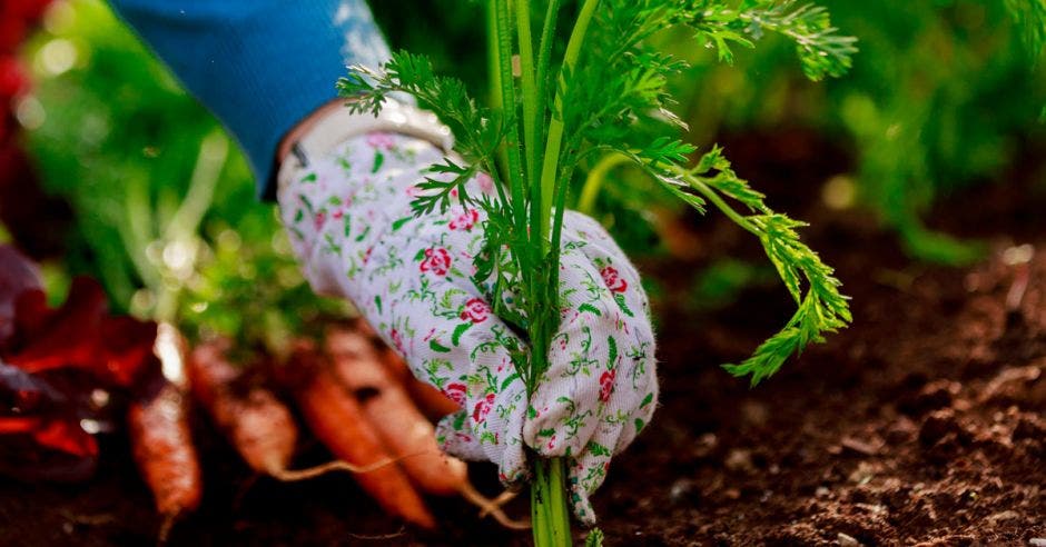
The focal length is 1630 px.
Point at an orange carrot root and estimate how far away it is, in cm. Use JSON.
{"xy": [405, 424], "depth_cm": 80.1}
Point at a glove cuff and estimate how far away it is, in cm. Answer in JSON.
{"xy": [359, 127], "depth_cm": 70.5}
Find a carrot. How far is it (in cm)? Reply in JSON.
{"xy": [165, 437], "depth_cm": 79.8}
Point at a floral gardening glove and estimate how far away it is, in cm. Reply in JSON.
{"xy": [460, 317], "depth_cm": 60.6}
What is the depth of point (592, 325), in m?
0.588
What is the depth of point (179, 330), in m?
0.897
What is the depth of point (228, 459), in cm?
82.8
